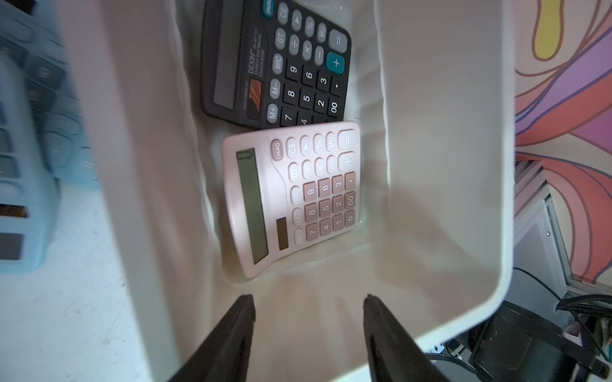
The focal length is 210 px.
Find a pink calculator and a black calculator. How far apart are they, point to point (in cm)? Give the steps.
Pink calculator: at (292, 171), depth ≈ 19.8 cm
Black calculator: at (277, 52), depth ≈ 19.4 cm
Gap in the image plane ≈ 10.2 cm
Depth gap = 19.8 − 19.4 = 0.4 cm
Total distance = √(gap in the image plane² + depth gap²) = √(10.2² + 0.4²) = 10.2 cm
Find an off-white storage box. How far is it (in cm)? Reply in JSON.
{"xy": [421, 93], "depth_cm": 19.7}
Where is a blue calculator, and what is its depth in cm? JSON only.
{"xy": [54, 97], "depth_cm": 15.5}
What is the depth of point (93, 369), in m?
0.196
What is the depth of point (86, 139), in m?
0.166
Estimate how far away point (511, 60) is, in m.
0.139
